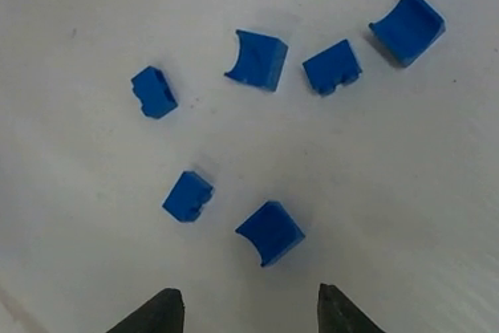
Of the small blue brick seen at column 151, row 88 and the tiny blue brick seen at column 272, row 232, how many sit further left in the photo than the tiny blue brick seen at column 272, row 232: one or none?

One

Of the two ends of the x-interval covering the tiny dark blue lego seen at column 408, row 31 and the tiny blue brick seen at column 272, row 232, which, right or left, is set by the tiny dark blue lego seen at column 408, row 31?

Right

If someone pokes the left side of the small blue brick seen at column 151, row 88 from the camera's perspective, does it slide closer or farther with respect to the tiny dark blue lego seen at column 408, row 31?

Closer

